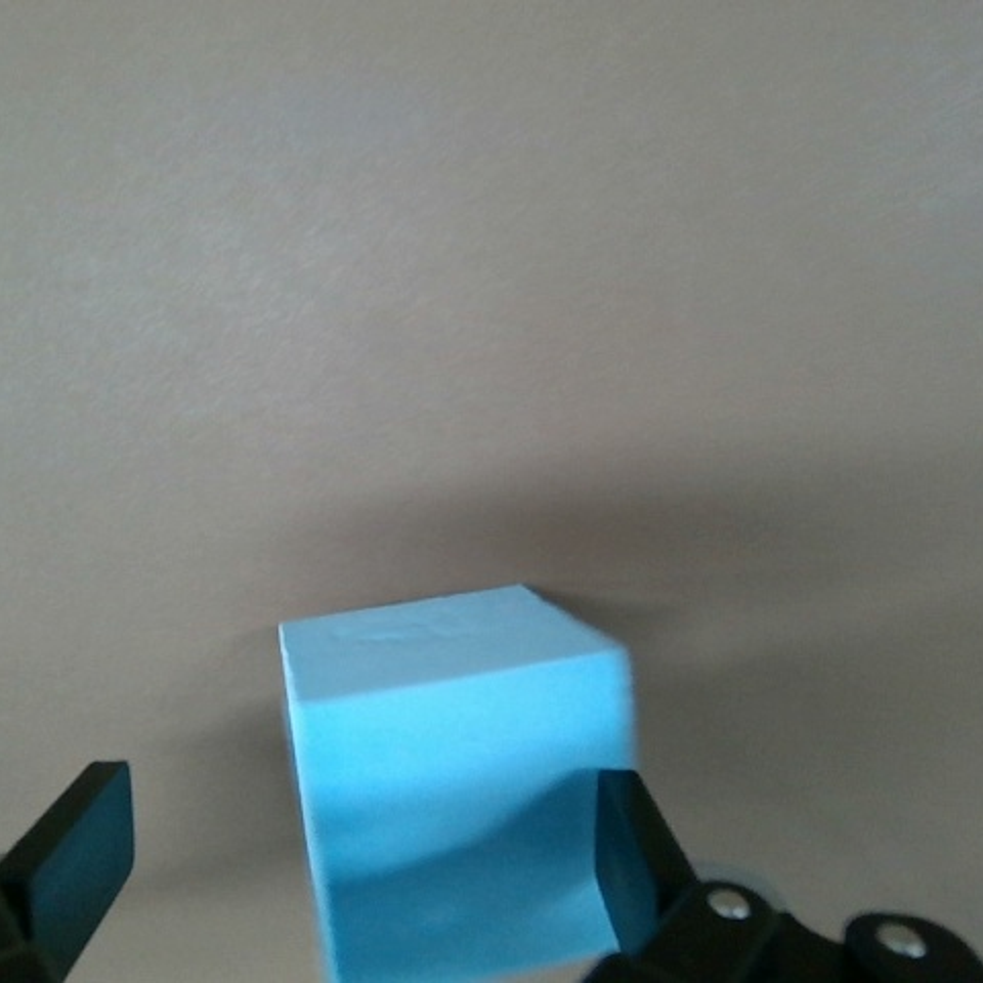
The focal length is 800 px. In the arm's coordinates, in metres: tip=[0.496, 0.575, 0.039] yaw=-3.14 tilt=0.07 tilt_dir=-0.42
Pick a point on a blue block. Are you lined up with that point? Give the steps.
Blue block: at (451, 789)
Spot straight below the gripper: (370, 783)
Offset right in the image ~ 0.017 m
Offset up in the image ~ 0.009 m
Image right, in the arm's axes = (cos(yaw), sin(yaw)) = (cos(-3.14), sin(-3.14)) = (-1.000, -0.002)
Image up, in the arm's axes = (-sin(yaw), cos(yaw)) = (0.002, -1.000)
Move = offset right * image right + offset up * image up = 0.017 * (-1.000, -0.002) + 0.009 * (0.002, -1.000) = (-0.017, -0.009) m
Target = tip + move = (0.496, 0.575) + (-0.017, -0.009) = (0.479, 0.566) m
Distance to move = sqrt((-0.017)**2 + (-0.009)**2) = 0.019 m
Lined up (within 0.02 m)? 0.019 < 0.02, so yes
